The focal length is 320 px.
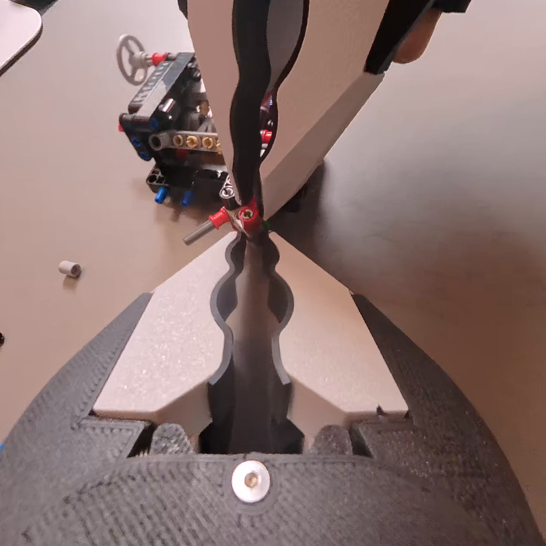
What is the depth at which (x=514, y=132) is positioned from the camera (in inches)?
7.09

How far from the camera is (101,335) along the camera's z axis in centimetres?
7.9

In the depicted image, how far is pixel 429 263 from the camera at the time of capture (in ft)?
0.522

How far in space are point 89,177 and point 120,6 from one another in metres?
0.171

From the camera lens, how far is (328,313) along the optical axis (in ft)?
0.296

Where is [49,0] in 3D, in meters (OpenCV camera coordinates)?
(-0.196, -0.239, 0.260)

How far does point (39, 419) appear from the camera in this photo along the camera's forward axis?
60 millimetres

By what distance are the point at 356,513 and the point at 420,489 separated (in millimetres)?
11

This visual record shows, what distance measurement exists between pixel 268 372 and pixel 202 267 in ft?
0.218

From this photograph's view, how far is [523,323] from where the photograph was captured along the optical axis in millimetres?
147

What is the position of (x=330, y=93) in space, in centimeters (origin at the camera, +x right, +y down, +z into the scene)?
(1.5, -4.9, 8.6)

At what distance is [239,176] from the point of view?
12.0 cm

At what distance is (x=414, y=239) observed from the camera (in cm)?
16.4

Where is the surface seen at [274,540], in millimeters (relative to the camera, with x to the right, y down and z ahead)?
(0, 37, 45)

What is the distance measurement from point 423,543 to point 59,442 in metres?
0.062

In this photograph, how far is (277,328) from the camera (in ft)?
0.504
